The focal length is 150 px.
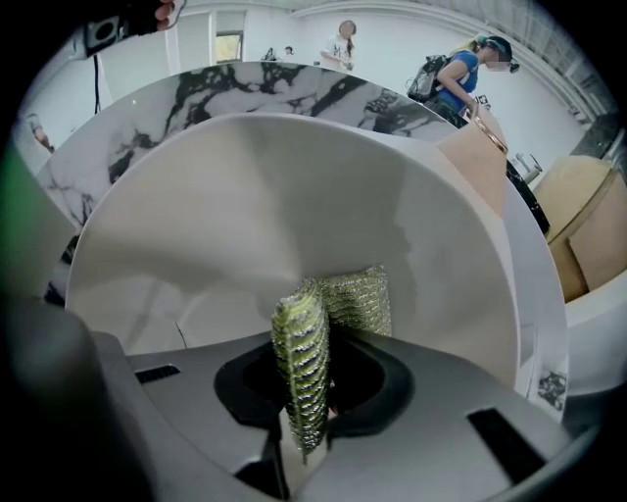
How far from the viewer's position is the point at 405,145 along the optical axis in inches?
4.73

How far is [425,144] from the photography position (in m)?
0.105

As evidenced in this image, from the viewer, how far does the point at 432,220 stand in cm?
13.9

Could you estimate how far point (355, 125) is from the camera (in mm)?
141

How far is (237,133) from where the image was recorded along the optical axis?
91mm

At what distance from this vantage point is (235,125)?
8.4 cm

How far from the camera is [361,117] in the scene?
134mm
